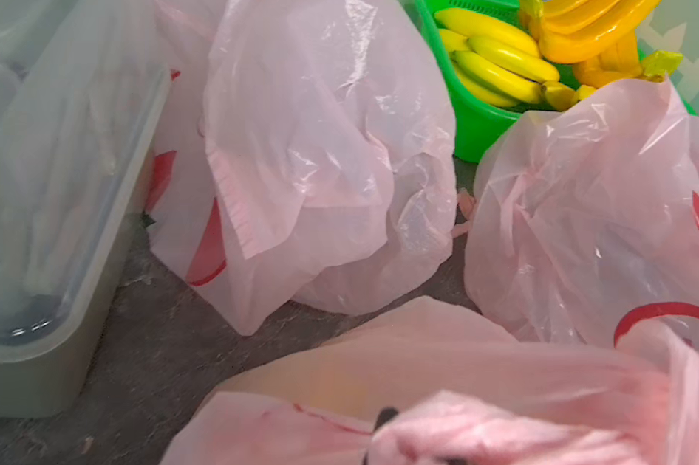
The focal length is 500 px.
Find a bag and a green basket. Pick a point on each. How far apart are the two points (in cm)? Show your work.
Bag: at (634, 201), depth ≈ 34.8 cm
Green basket: at (481, 121), depth ≈ 52.8 cm
Difference across the image ≈ 11.1 cm
Depth difference = 52.8 − 34.8 = 18.0 cm
Straight-line distance = √(difference across the image² + depth difference²) = √(11.1² + 18.0²) = 21.1 cm
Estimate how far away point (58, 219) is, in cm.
22.7
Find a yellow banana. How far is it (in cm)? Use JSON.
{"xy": [476, 66], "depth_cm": 63.1}
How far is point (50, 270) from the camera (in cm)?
22.4
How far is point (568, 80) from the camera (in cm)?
71.3
